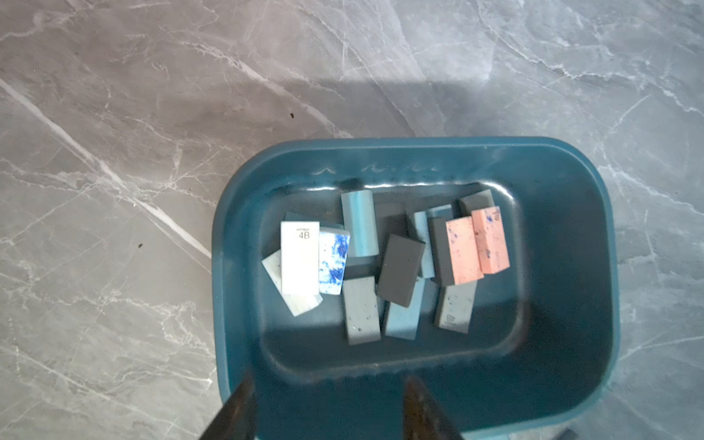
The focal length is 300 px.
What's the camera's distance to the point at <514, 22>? Maybe 27.0 cm.
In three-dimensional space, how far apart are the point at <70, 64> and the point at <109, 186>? I'd say 8.3 cm.
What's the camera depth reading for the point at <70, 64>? Looks like 19.6 cm.
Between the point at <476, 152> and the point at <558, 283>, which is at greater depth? It would be the point at <558, 283>.
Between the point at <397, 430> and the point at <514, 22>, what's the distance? 31.1 cm
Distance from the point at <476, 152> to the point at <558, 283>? It's about 12.1 cm.
